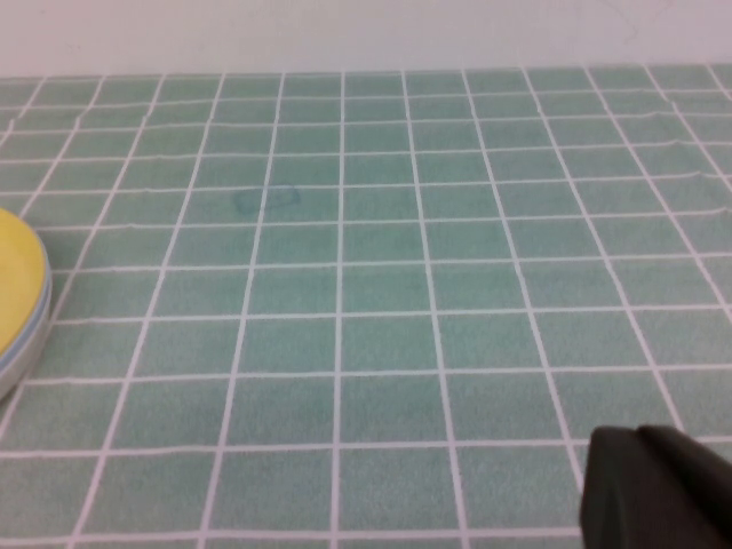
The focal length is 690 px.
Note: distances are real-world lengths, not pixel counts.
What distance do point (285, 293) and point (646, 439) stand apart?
0.790 ft

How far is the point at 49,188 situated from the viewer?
39.9cm

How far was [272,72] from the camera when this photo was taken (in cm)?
49.5

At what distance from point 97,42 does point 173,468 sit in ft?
1.107

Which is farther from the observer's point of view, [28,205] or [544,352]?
[28,205]

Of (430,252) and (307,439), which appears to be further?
(430,252)

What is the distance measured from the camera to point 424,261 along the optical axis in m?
0.349

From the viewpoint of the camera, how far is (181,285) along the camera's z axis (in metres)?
0.338

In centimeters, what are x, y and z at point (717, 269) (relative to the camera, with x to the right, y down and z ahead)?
(17.7, -0.7, 34.3)

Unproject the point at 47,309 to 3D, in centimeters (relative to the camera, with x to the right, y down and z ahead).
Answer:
(-13.9, 1.2, 31.4)

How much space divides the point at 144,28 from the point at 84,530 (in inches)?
13.71

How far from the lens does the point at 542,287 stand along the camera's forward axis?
1.099 ft

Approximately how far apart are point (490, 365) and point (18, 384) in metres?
0.201

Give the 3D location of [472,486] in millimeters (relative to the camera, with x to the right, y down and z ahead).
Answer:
(43, 76, 259)

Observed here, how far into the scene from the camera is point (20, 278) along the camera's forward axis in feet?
1.080

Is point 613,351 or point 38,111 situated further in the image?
point 38,111

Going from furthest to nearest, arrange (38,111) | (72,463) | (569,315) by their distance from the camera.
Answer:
(38,111) > (569,315) > (72,463)

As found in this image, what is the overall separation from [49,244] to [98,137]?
0.103 m

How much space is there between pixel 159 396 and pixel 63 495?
0.052 meters

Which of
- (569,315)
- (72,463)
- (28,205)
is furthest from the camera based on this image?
(28,205)

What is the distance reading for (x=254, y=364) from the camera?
30.1cm

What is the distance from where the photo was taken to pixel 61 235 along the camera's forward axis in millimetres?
368

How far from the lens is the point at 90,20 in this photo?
0.469m
